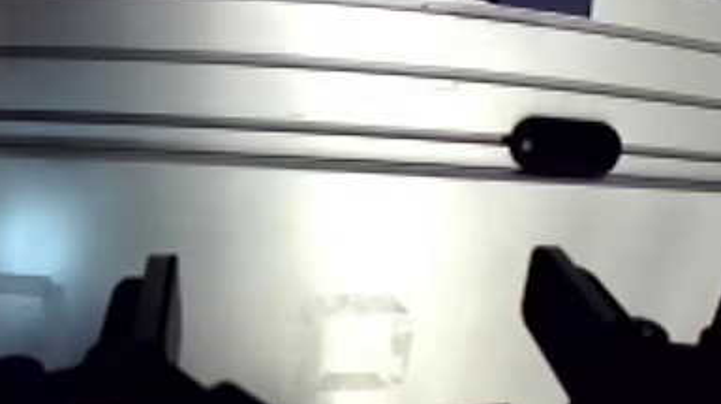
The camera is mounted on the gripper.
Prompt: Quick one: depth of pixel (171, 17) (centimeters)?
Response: 50.0 cm.

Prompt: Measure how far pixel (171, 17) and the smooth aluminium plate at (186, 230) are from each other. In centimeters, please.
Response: 16.5 cm.

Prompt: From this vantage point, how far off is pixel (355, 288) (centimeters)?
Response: 59.6 cm.

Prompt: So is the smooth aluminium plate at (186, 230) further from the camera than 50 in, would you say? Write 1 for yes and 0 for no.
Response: 0

